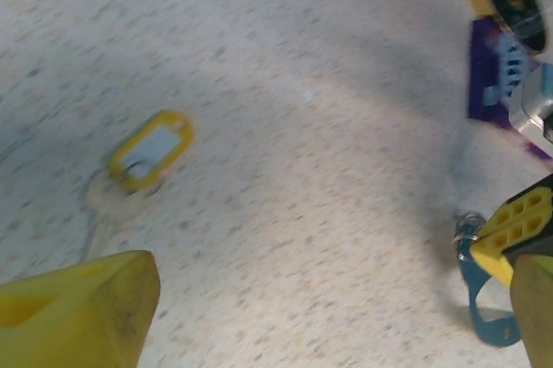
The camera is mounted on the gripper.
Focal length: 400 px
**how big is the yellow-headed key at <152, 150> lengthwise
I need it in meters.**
about 0.048 m

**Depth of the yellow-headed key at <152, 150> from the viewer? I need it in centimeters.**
about 19.7 cm

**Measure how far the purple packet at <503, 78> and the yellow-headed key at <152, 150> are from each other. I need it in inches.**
about 13.4 in

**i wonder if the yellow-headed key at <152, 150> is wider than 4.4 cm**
no

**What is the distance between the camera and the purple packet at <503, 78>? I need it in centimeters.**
about 40.3 cm

